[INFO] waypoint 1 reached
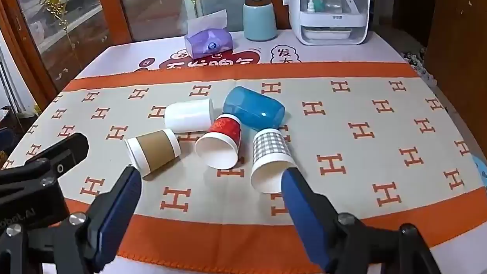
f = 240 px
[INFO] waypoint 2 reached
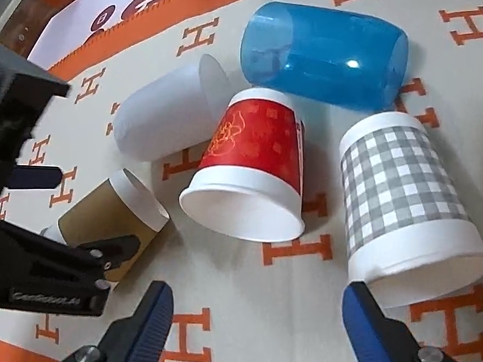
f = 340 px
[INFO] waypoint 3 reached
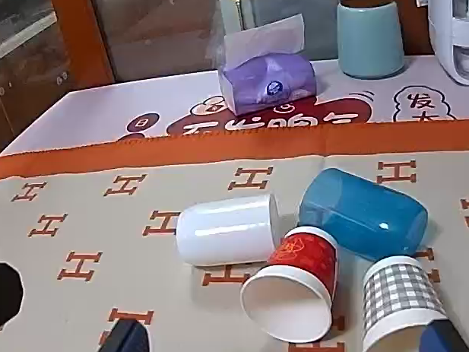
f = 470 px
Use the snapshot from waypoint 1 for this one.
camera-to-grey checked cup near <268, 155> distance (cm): 31.9
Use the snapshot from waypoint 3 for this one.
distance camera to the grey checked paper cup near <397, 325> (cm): 28.0
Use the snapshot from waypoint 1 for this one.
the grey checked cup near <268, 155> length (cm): 10.3
